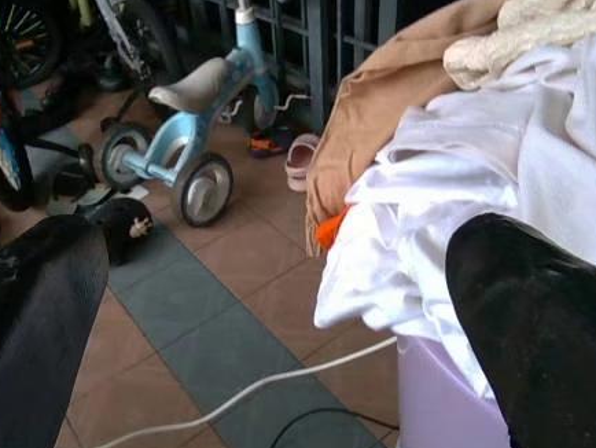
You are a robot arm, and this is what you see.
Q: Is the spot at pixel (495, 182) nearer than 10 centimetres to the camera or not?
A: Nope
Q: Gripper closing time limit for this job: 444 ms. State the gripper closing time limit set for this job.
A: The gripper closing time limit is 444 ms.
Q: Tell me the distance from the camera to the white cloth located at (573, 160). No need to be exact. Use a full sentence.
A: The range from the camera to the white cloth located at (573, 160) is 23 centimetres.
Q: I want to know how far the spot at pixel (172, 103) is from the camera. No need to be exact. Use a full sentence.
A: From where the picture was taken, the spot at pixel (172, 103) is about 124 centimetres away.
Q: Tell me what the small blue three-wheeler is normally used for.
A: It is normally used by a young child to ride around on.
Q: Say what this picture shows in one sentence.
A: A gripper's two black fingers reach toward a heap of laundry in a light purple container, with a small blue tricycle standing on the tiled floor behind.
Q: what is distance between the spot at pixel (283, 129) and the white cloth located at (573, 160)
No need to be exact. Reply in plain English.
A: Straight-line distance, the spot at pixel (283, 129) to the white cloth located at (573, 160): 130 centimetres.
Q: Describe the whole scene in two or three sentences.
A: White and tan fabrics are piled in a light purple container on the right, between the black fingers of a gripper. A pale blue child's tricycle stands on a brown and grey tiled floor at the upper left, near parts of other bikes and some footwear. Cables run across the floor in the foreground, and a dark metal gate or railing is at the back.
